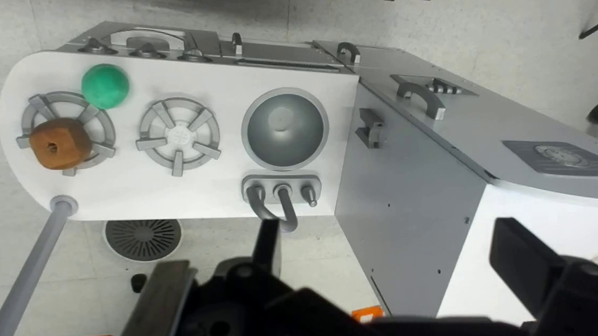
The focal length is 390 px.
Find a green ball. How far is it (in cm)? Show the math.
Pixel: (105, 85)
Edges: (89, 102), (120, 70)
Size in the image = √((120 − 89)² + (102 − 70)²) = 45 px
Actual size ≈ 6.4 cm
Depth = focal length × actual size ÷ size in the image = 390 × 6.4 ÷ 45 = 55.5 cm
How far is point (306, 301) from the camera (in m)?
0.093
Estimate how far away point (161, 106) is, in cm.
61.4
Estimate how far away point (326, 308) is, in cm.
9.1
